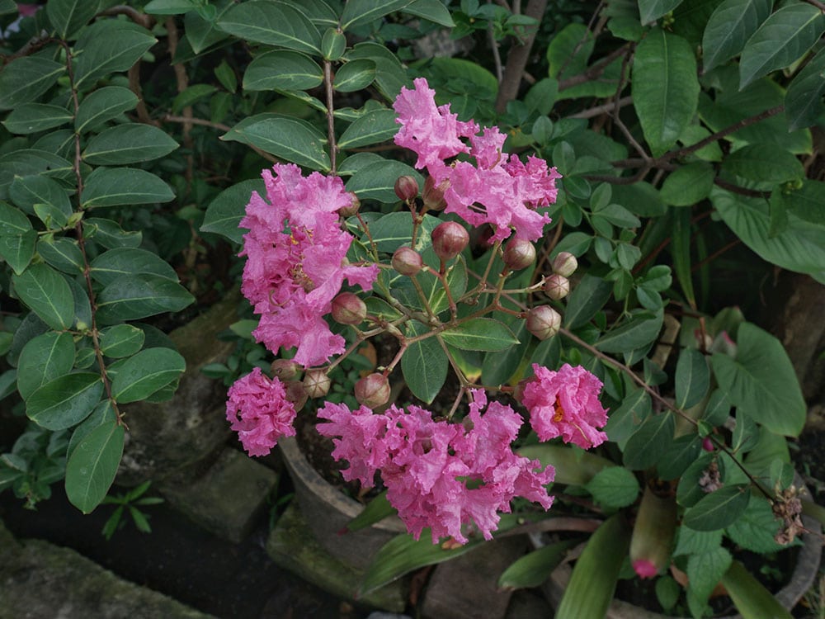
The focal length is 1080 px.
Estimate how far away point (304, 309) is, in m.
0.509
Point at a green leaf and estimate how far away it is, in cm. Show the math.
Location: (664, 87)
Opposite edges: (664, 31), (664, 152)
Size in pixels = 152 - 31 = 121 px
Physical size ≈ 7.4 cm
Distance = focal length * physical size / size in pixels = 1080 * 7.4 / 121 = 66.0 cm
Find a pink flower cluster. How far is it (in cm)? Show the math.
Location: (438, 463)
Opposite edges: (318, 430), (552, 498)
Size in pixels = sqrt((552 - 318)^2 + (498 - 430)^2) = 244 px
Physical size ≈ 11.9 cm
Distance = focal length * physical size / size in pixels = 1080 * 11.9 / 244 = 52.7 cm
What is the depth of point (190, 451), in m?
0.973
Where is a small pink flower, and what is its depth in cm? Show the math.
Location: (259, 412)
Opposite edges: (252, 370), (268, 452)
Size in pixels = sqrt((268 - 252)^2 + (452 - 370)^2) = 84 px
Physical size ≈ 4.2 cm
Distance = focal length * physical size / size in pixels = 1080 * 4.2 / 84 = 54.0 cm
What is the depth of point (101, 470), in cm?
52.8
